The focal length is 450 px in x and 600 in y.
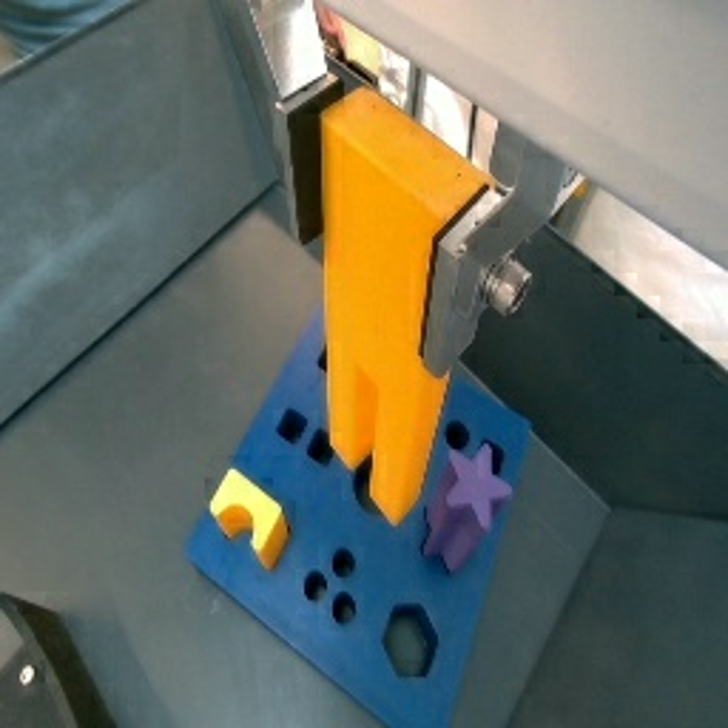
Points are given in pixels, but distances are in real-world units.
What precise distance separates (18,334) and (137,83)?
247mm

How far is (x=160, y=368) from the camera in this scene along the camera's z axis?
490 millimetres

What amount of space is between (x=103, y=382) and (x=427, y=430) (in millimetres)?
425

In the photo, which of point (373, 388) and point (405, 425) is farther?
point (373, 388)

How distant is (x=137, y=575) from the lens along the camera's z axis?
0.405 metres

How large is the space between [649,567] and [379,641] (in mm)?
237

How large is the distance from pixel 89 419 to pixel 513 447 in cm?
42.9

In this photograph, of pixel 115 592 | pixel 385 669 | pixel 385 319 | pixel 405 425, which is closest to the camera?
pixel 385 319

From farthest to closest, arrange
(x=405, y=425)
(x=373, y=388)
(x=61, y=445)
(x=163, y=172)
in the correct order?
(x=163, y=172) → (x=61, y=445) → (x=373, y=388) → (x=405, y=425)

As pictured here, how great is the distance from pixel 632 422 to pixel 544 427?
84mm

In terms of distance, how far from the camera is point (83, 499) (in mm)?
432

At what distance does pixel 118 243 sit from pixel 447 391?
0.387m

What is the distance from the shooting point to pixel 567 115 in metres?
0.067

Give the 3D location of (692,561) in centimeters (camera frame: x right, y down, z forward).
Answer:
(27.3, 12.1, 35.7)

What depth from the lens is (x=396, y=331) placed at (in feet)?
0.501

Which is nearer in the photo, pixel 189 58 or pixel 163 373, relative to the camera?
pixel 163 373

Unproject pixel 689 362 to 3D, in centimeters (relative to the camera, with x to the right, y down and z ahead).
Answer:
(25.9, -0.1, 34.1)

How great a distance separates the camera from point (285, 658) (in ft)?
1.249

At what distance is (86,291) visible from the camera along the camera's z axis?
0.488 m

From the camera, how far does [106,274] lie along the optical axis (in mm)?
498

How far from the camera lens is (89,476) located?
1.446 ft

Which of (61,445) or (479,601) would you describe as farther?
(61,445)

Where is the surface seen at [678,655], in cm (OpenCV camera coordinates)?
(23.6, 16.0, 32.2)
